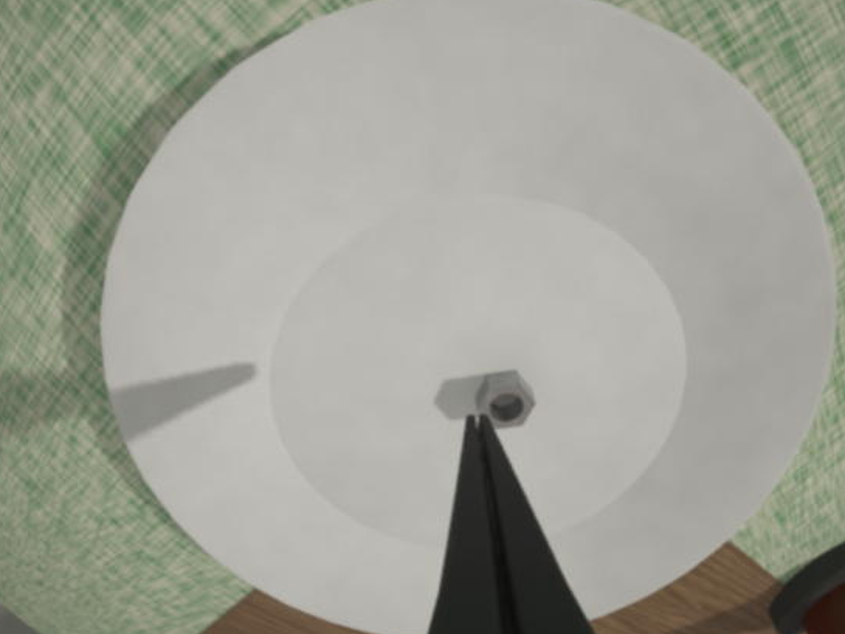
- Would you need to slide right to line up with the nut?
[1] No
[2] Yes
- 2
- To get the tool pointing straight at the plate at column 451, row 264, which way do I go and by how much?
[1] left: 0cm, then up: 2cm
[2] left: 0cm, then down: 2cm
- 1
- Can you tell me the distance from the gripper's fingers to the spot at column 393, row 589?
[1] 8cm
[2] 13cm
[3] 4cm
- 2
- Which way is the spot at column 605, row 541 from the hand, and how far along each of the hand's axes?
[1] right: 6cm, then down: 10cm, then forward: 4cm
[2] right: 6cm, then up: 10cm, then forward: 4cm
[3] left: 6cm, then up: 10cm, then forward: 4cm
[4] left: 6cm, then down: 10cm, then forward: 4cm
- 1
- Lateral offset, tool tip to the spot at column 796, row 0?
[1] right: 11cm
[2] left: 11cm
- 1
- what is distance of the plate to the camera
[1] 14cm
[2] 34cm
[3] 21cm
- 1
- The spot at column 796, row 0: how far above or below the gripper axis, as the wrist camera sees it?
[1] down: 11cm
[2] up: 11cm
- 2
